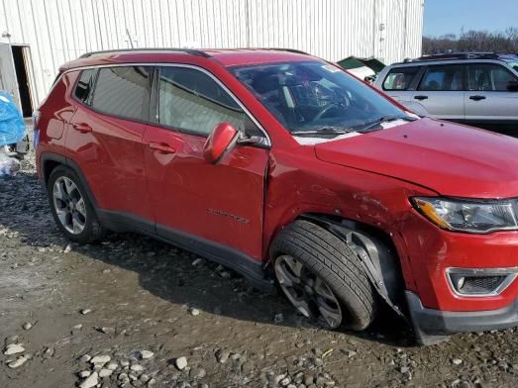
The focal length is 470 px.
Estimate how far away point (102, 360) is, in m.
2.75
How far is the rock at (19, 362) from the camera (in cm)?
275.8
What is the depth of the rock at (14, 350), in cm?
288.3
